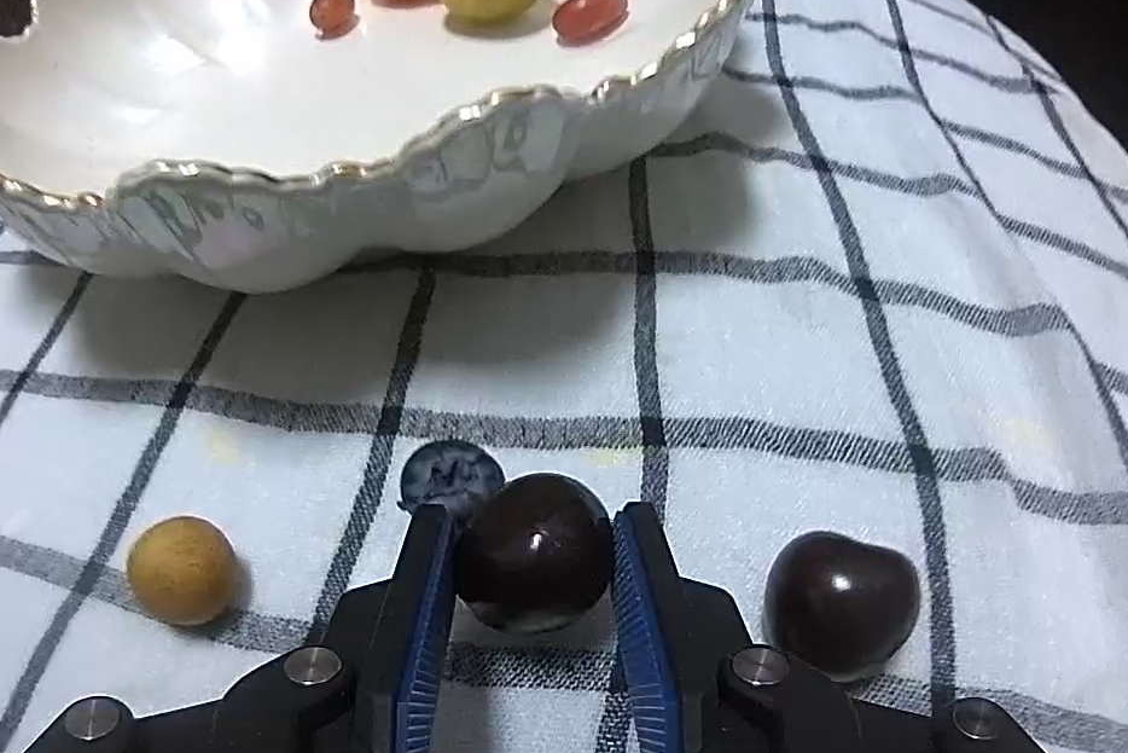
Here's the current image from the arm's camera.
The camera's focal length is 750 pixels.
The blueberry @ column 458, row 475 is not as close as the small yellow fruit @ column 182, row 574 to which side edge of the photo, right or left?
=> left
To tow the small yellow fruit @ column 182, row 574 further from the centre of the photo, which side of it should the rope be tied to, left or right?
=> left
